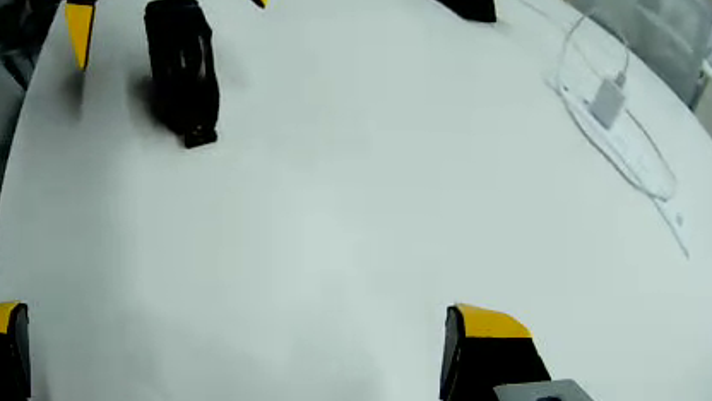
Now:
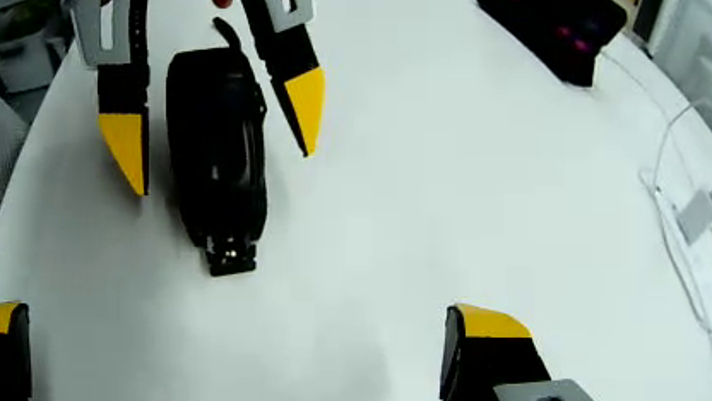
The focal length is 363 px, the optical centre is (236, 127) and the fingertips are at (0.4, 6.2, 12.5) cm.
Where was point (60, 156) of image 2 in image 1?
[50, 109]
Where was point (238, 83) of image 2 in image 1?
[192, 10]
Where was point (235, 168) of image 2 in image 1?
[196, 62]
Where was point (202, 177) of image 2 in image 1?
[173, 67]
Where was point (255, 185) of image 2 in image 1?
[210, 80]
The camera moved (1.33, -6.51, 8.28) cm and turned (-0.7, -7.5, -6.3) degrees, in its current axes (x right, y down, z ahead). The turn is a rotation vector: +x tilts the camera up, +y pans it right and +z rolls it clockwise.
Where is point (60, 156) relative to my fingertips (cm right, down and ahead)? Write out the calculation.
In image 1: (50, 109)
Lens distortion: too large to triangulate
Estimated depth ≈ 25.3 cm
Right of the camera ≈ -13.4 cm
Down from the camera ≈ 2.2 cm
Offset = (right, down, depth) - fingertips = (-13.4, 2.2, 25.3) - (0.4, 6.2, 12.5) = (-13.8, -4.0, 12.8) cm
Would the fingertips close on that exact spot? no
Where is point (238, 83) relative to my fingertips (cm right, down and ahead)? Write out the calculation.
In image 1: (192, 10)
Lens distortion: small
Corrected for the turn = (192, 10) rotated by (0.7, 7.5, 6.3) degrees = (253, 4)
Disparity in y = 4 - 83 = -79 px
Pixels from centre = 4 - 127 = -123 px
Depth = (focal length * move down - pixels from centre * move ahead) / disparity = (363 * (-6.51) - (-123) * 8.28) / (-79) = (-2363.13 - (-1018.44)) / (-79) = -1344.69 / (-79) = 17.0 cm
Right of the camera = (x - centre x) * depth / focal length = (238 - 236) * 17.0 / 363 = 0.1 cm
Down from the camera = (y - centre y) * depth / focal length = (83 - 127) * 17.0 / 363 = -2.1 cm
Offset = (right, down, depth) - fingertips = (0.1, -2.1, 17.0) - (0.4, 6.2, 12.5) = (-0.3, -8.3, 4.5) cm
Would the fingertips close on that exact spot? no
